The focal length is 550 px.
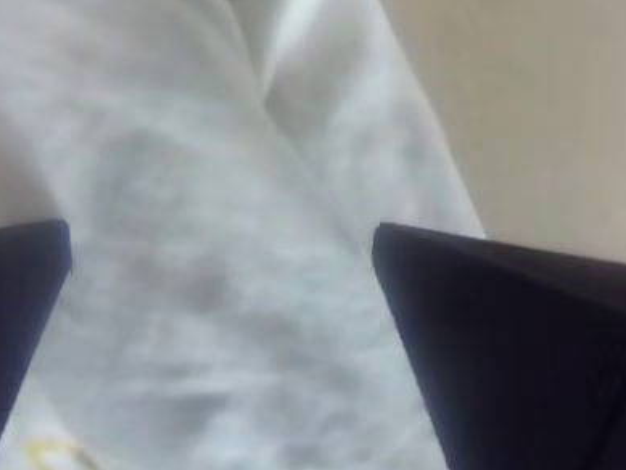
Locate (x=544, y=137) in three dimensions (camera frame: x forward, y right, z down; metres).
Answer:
(0.146, 0.066, -0.024)

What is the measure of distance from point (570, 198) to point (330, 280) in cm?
7.3

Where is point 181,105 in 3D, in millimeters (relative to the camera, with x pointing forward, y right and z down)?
(125, -31, -30)

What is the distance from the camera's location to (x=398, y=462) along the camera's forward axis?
0.145m

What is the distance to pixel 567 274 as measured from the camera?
2.70 inches

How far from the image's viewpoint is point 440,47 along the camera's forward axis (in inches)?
5.65

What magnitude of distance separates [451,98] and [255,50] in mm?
55

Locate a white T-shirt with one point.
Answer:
(16, 47)

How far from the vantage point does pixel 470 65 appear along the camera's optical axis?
144mm

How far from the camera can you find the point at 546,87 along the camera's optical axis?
0.145 m

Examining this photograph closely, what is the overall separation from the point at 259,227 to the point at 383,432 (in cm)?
6.4

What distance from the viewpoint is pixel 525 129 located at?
14.6 cm

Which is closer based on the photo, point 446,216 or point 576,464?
point 576,464

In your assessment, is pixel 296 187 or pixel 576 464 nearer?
pixel 576 464

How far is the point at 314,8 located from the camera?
0.446ft

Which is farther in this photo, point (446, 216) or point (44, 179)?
point (446, 216)

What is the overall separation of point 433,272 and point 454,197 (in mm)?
54

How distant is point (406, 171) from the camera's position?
0.477 feet
